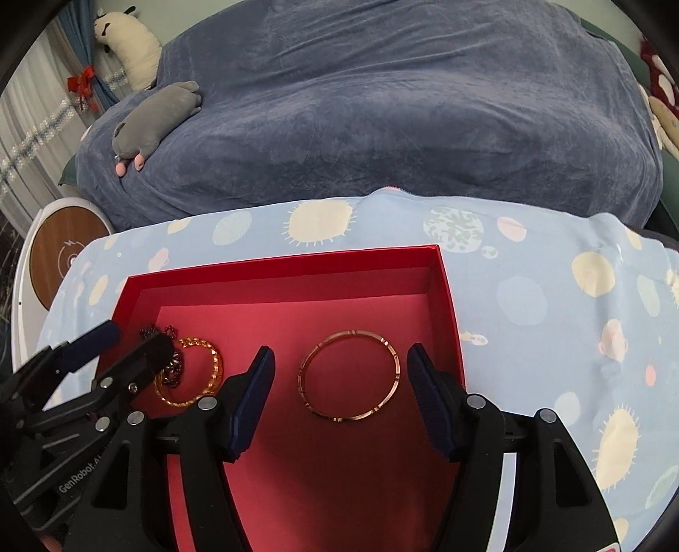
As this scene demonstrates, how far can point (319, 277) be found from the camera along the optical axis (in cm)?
16.0

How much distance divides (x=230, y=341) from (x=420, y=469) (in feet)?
0.494

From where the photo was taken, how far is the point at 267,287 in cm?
17.1

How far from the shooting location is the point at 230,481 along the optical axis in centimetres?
12.1

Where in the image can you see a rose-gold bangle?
(349, 376)

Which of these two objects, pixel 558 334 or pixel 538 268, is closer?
pixel 558 334

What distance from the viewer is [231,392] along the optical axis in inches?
3.24

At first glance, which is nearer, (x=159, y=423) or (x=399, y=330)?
(x=159, y=423)

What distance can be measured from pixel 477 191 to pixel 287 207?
53.7cm

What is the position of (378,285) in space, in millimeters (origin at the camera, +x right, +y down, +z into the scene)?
(23, 0, 164)

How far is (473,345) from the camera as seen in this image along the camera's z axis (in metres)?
0.146

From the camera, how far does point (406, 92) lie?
1.616 ft

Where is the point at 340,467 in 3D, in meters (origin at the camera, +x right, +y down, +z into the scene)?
(0.000, 0.101, 0.121)

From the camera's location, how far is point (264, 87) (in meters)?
0.752

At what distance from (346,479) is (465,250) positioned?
0.177 metres

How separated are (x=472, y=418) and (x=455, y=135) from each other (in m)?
0.607

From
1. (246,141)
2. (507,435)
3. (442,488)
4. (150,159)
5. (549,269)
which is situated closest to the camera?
(507,435)

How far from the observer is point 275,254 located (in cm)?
21.7
